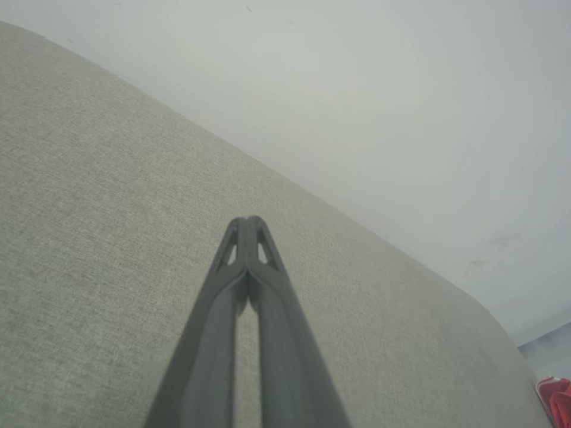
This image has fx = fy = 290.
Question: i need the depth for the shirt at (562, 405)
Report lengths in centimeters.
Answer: about 46 cm

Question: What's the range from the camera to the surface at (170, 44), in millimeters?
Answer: about 524 mm

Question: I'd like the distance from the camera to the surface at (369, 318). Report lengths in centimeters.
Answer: about 32 cm

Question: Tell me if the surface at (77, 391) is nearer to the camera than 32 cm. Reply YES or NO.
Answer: YES

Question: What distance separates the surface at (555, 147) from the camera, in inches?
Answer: about 26 in

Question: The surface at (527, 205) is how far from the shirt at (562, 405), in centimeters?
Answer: about 47 cm

